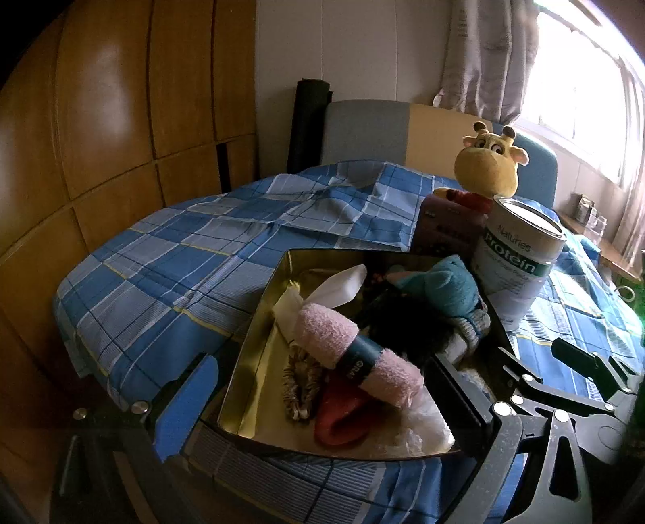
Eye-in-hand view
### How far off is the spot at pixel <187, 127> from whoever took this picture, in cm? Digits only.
78.7

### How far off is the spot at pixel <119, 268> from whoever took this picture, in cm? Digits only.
41.9

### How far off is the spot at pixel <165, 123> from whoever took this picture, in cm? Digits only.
67.6

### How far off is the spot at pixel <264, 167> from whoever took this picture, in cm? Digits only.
138.6

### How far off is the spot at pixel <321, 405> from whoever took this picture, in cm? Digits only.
19.9

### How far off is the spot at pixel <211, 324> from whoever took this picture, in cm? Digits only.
30.8

